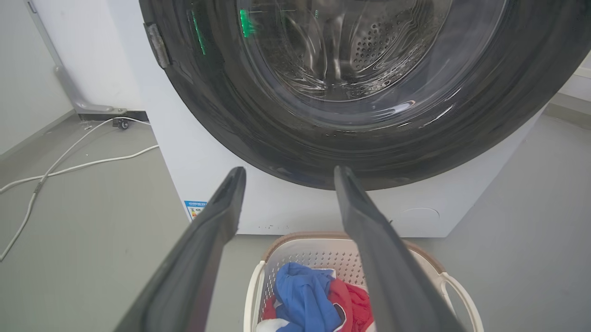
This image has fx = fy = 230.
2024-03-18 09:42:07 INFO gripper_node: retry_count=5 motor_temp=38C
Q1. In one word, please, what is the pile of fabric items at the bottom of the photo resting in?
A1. Basket

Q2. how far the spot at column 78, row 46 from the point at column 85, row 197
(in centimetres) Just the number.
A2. 58.6

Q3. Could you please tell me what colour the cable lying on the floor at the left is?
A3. The cable on the floor is white.

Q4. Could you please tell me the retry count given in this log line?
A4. The retry count is 5.

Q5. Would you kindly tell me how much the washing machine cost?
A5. I'm sorry, but the photo can't tell me what the washing machine cost.

